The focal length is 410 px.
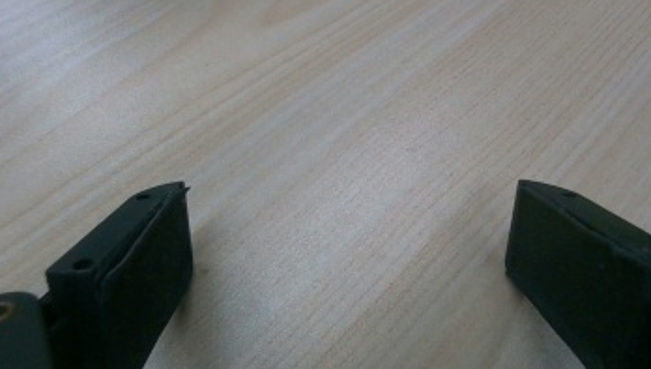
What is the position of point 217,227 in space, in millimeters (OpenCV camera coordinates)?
(-30, 12, 113)

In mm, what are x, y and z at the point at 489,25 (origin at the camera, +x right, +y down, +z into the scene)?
(62, -61, 154)

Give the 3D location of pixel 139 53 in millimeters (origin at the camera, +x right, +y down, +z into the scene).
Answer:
(-67, -47, 142)

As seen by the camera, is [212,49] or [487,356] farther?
[212,49]

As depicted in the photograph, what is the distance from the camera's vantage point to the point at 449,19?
6.09 inches

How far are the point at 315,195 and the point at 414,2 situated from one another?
93 mm

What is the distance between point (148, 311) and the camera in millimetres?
73

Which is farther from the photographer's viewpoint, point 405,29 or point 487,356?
point 405,29

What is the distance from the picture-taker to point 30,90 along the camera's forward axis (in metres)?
0.13

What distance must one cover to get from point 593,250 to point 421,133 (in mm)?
70

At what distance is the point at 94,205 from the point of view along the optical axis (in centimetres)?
11.5

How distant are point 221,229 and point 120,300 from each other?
0.163ft

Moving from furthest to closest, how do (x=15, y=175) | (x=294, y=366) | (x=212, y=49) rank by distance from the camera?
(x=212, y=49) → (x=15, y=175) → (x=294, y=366)

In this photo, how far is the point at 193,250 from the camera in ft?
0.36

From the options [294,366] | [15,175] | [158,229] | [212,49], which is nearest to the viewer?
[158,229]

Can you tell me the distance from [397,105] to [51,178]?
109mm

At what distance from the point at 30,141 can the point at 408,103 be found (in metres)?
0.12

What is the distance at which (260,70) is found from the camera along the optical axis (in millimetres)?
140

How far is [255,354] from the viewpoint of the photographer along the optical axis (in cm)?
9.8

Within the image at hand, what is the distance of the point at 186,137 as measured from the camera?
126mm

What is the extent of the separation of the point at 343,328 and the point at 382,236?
0.087 feet

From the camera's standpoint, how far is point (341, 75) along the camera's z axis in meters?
0.14
